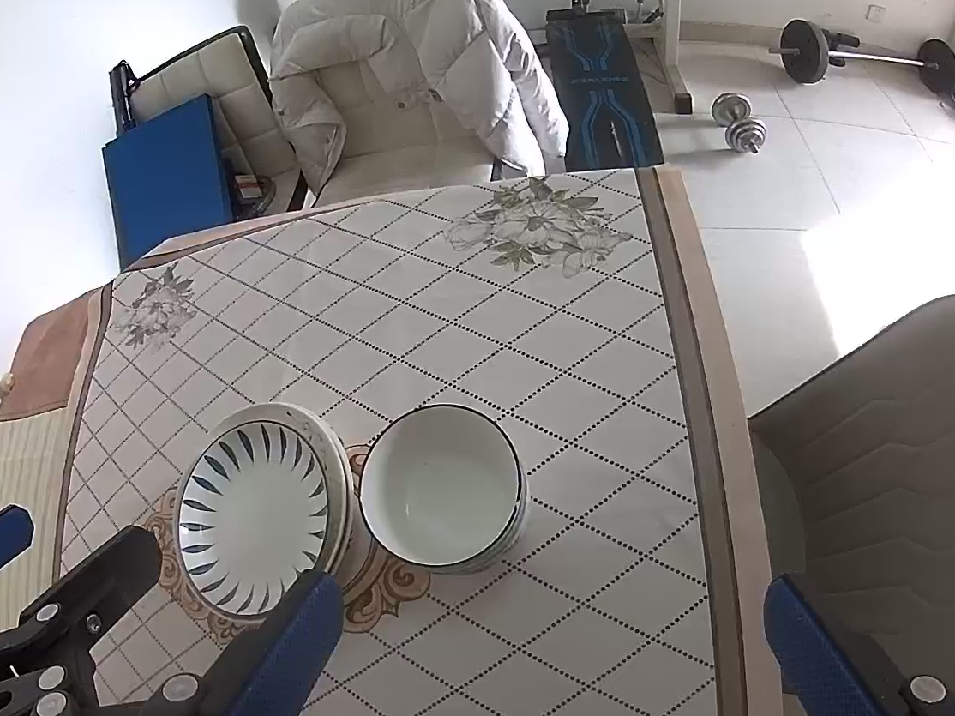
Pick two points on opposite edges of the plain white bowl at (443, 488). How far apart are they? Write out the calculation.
Physical size ≈ 12.0 cm
Opposite edges: (432, 569), (455, 405)
Apparent size = sqrt((455 - 432)^2 + (569 - 405)^2) = 166 px
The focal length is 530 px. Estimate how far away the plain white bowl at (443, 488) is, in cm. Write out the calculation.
Depth = focal length * physical size / apparent size = 530 * 12.0 / 166 = 38.3 cm
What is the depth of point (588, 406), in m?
0.464
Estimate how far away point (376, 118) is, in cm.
97.1
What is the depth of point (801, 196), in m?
1.428
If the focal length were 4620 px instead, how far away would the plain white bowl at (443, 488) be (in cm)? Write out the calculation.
Depth = focal length * physical size / apparent size = 4620 * 12.0 / 166 = 334.0 cm
